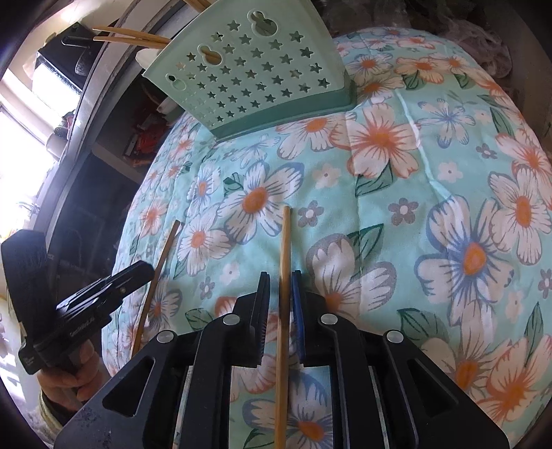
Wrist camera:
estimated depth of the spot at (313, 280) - 114 mm
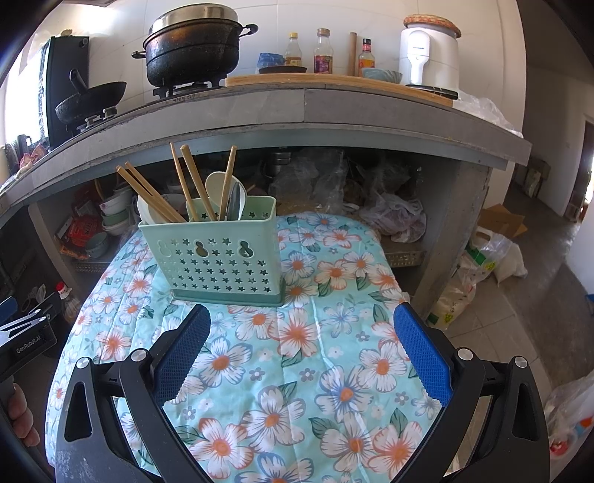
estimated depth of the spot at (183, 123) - 300 mm
